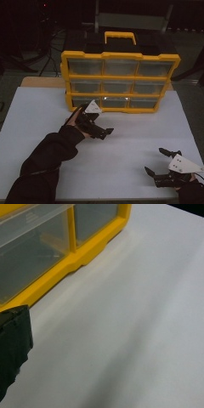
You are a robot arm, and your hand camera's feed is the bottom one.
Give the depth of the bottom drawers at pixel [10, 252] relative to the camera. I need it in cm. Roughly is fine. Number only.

16

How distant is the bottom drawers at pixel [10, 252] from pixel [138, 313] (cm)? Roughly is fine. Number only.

15

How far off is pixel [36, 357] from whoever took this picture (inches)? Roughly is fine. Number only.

7

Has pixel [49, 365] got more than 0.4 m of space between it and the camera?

no

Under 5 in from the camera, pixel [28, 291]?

no

